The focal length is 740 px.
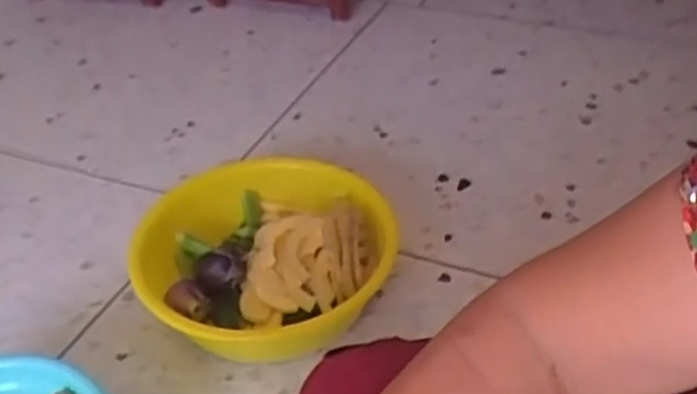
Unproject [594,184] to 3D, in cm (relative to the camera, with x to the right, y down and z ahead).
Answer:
(42.2, -2.2, 126.0)

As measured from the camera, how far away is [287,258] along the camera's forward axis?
1.012m

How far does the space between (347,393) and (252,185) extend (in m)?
0.799

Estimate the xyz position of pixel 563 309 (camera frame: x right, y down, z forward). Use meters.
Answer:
(0.097, 0.051, 0.332)

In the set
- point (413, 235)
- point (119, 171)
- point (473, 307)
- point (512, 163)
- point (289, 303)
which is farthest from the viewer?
point (119, 171)

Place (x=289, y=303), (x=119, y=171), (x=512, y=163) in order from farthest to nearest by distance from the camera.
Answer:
(x=119, y=171) → (x=512, y=163) → (x=289, y=303)

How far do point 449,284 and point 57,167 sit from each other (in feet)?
2.630

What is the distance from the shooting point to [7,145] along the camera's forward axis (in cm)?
149.3

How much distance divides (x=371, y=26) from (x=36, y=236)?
0.827 metres

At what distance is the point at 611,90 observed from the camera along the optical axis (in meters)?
1.432

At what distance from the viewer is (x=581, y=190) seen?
1244 millimetres

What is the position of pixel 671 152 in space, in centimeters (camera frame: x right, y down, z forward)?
(57.9, -7.9, 131.5)

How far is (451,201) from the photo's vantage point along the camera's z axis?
1.224m

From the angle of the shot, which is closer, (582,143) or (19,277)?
(19,277)

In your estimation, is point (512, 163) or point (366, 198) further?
point (512, 163)

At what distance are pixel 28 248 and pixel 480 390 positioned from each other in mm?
1070

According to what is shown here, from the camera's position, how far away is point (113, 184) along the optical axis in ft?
4.576

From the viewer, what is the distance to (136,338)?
106.8 cm

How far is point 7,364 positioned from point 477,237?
68.9 centimetres

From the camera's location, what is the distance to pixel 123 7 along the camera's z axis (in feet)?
8.006

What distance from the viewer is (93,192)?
4.498 ft

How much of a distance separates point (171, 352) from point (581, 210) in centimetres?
68.6

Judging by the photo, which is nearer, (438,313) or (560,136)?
(438,313)
